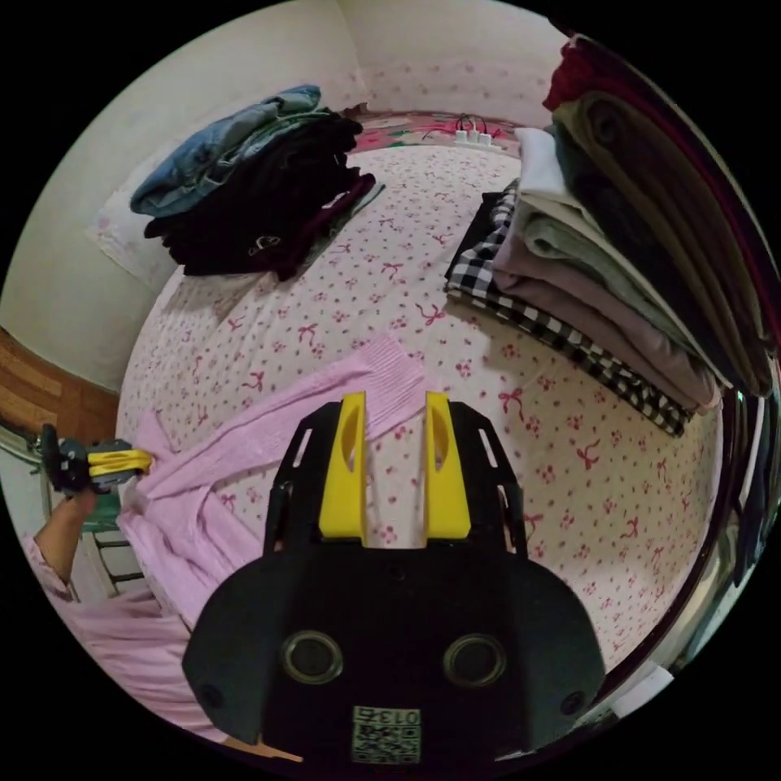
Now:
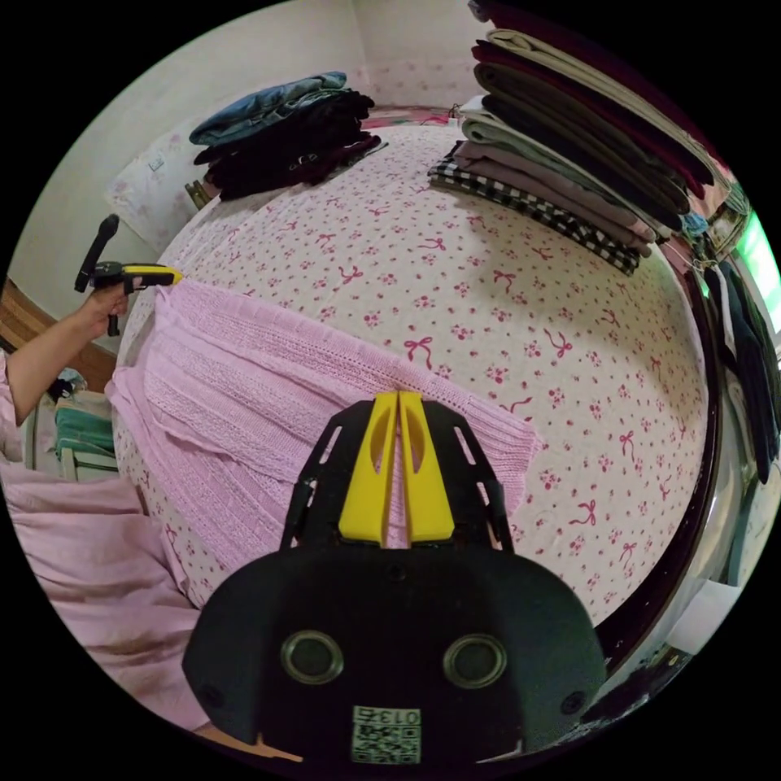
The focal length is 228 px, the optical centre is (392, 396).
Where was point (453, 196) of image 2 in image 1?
[481, 331]
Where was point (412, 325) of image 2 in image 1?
hidden
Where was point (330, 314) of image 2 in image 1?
hidden
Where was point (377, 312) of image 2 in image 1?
hidden
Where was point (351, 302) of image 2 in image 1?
hidden
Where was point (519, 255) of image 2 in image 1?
[556, 472]
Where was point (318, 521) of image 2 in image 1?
on the gripper
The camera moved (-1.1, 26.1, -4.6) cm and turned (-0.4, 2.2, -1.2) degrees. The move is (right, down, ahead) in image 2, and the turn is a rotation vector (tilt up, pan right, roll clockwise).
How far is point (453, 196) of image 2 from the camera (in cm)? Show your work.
Match in image 1: (481, 331)
Lens distortion: too large to triangulate
Estimated depth ≈ 28.6 cm
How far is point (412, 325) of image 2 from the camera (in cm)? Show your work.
Match in image 1: hidden, so can't triangulate
Estimated depth ≈ 22.1 cm
